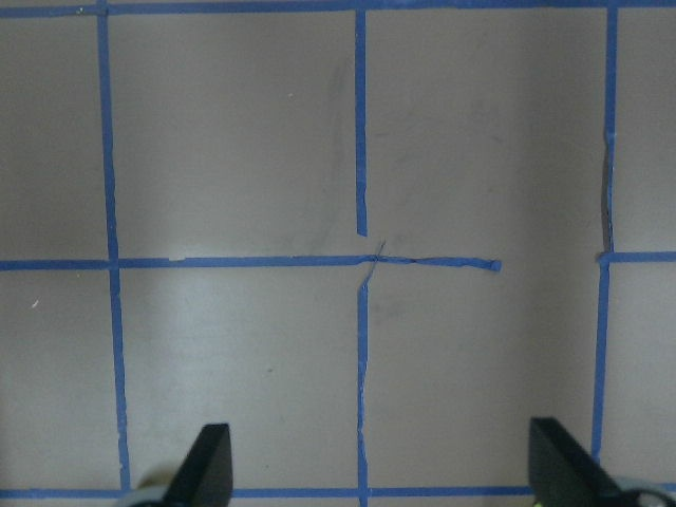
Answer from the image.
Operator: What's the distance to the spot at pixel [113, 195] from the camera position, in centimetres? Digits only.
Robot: 47.5
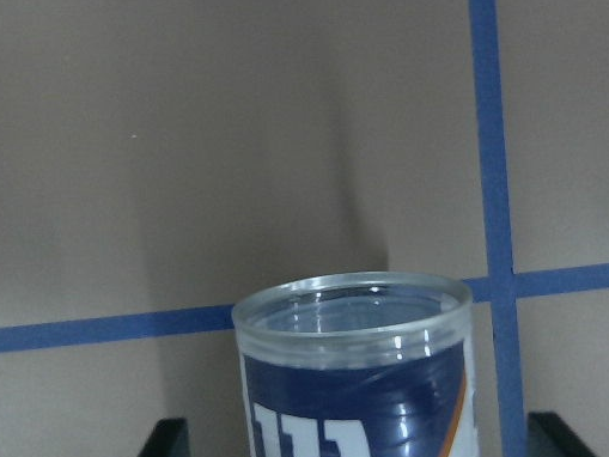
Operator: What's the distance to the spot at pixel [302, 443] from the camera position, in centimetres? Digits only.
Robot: 15.0
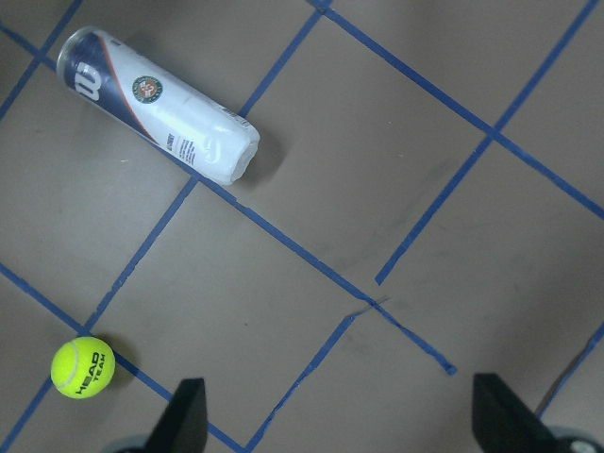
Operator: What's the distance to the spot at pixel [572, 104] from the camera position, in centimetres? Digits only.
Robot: 48.8
